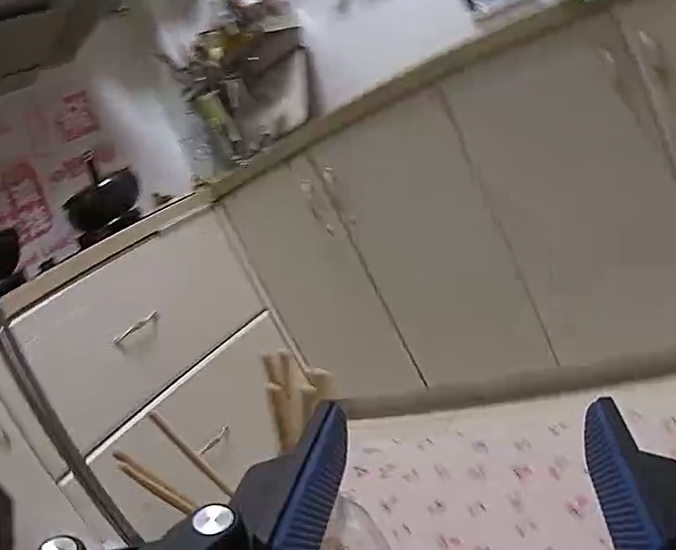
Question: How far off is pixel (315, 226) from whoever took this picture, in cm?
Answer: about 135.6 centimetres

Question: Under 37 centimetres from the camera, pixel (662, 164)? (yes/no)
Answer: no

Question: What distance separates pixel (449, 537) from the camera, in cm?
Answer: about 34.6 centimetres

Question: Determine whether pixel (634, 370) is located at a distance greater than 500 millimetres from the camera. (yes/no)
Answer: yes

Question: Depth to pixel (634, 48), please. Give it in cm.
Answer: about 76.6 centimetres

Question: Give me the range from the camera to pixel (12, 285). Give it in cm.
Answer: about 128.7 centimetres

